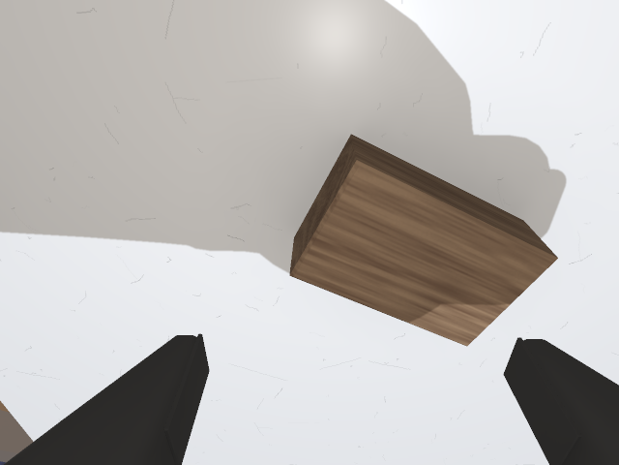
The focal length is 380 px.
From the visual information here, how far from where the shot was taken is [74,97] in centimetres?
11.2

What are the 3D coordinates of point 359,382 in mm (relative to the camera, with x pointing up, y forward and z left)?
(-70, 176, -23)

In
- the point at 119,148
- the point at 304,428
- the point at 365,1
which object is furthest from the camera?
the point at 304,428

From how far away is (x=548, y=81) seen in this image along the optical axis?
0.106 m

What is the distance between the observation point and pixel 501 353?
163mm

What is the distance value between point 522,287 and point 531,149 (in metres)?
0.042

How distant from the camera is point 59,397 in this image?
7.43 inches

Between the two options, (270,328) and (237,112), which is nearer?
(237,112)

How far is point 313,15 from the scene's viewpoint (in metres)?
0.099

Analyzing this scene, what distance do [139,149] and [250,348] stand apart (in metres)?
0.094

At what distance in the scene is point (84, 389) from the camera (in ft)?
0.606

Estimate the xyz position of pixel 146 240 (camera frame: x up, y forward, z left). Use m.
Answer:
(-0.003, 0.138, 0.060)

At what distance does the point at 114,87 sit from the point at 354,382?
0.151 meters

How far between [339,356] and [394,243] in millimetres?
80

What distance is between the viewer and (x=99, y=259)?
0.143 meters

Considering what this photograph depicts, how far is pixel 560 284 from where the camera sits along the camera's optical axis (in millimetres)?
143

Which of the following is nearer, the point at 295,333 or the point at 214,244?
the point at 214,244
